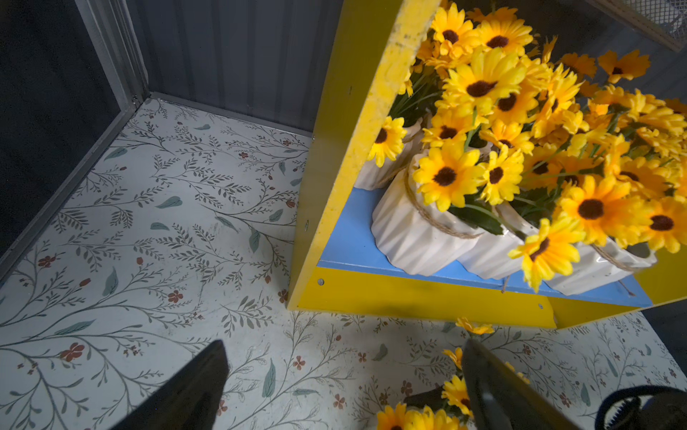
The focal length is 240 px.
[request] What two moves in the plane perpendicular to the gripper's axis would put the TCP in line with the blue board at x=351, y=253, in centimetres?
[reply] right 0.8 centimetres, then down 4.6 centimetres
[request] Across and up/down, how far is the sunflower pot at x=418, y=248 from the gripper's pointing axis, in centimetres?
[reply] right 6.5 centimetres, then down 2.9 centimetres
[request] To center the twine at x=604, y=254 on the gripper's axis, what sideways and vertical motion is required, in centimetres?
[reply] right 26.5 centimetres, then down 5.5 centimetres
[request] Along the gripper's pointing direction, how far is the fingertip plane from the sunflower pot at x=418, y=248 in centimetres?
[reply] approx. 11.0 centimetres
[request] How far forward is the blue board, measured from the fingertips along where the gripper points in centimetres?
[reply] approx. 12.7 centimetres
